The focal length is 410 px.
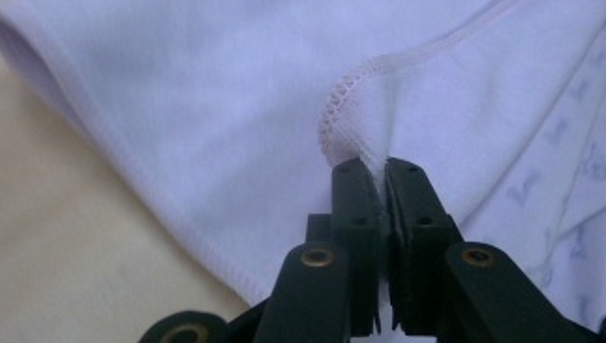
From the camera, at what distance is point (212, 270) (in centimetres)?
13.4

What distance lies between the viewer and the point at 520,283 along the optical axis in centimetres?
5.9

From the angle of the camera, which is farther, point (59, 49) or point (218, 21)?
point (218, 21)

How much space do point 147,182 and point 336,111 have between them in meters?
0.07

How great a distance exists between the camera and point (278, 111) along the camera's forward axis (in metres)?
0.17

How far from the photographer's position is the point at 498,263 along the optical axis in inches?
2.55

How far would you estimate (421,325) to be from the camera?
0.08 m

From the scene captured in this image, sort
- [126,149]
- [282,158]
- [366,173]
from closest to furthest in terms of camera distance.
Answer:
[366,173], [126,149], [282,158]

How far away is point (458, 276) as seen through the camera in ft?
0.20

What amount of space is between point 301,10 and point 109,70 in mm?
95

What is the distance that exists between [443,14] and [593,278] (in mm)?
175

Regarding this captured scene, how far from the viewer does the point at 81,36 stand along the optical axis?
127 mm

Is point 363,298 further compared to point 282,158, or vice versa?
point 282,158

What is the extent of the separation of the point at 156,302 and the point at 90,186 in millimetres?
49

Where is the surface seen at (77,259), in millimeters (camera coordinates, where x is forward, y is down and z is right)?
(143, 30, -75)

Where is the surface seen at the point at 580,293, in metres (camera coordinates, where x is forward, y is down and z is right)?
(0.214, 0.068, 0.154)

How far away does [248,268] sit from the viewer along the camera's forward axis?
0.467 ft

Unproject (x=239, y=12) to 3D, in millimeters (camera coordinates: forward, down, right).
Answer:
(179, -70, -27)

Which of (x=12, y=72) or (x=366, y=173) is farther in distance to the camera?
(x=12, y=72)

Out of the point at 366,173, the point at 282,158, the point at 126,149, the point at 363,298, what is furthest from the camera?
the point at 282,158

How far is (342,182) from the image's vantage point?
0.10 m

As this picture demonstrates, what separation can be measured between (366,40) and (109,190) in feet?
0.46
